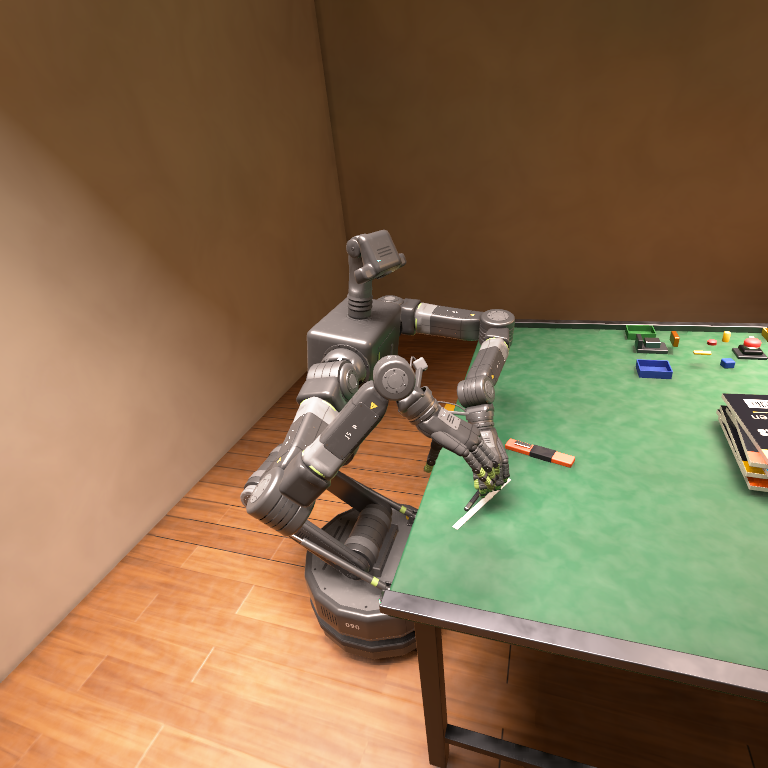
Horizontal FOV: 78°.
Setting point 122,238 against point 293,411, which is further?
point 293,411

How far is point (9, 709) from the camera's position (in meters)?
1.55

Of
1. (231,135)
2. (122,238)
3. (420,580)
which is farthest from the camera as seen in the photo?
(231,135)

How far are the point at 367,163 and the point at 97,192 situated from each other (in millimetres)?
2403

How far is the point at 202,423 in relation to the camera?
2.53 meters

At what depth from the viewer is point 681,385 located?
1.51 m

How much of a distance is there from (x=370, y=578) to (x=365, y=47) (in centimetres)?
361.8

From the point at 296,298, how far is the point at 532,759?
2.90 meters

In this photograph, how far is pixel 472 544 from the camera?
1024 millimetres

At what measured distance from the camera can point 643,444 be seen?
1.27m

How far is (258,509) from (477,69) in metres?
3.56

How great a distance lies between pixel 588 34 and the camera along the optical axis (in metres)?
3.00

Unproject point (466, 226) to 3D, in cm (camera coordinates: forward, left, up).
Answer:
(379.4, -66.5, 127.0)

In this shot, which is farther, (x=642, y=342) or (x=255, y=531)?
(x=255, y=531)

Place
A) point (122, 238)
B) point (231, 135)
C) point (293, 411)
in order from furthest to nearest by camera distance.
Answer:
point (293, 411), point (231, 135), point (122, 238)

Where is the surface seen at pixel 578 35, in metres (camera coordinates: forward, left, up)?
(3.020, -1.248, 2.236)

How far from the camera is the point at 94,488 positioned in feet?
6.36

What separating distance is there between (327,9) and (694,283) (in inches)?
131.20

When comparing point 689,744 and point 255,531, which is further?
point 255,531

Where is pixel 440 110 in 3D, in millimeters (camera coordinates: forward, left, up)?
(3460, -415, 2011)

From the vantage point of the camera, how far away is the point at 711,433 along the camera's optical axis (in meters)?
1.28

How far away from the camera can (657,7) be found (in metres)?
2.85

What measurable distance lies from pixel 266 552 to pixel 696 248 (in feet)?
11.48
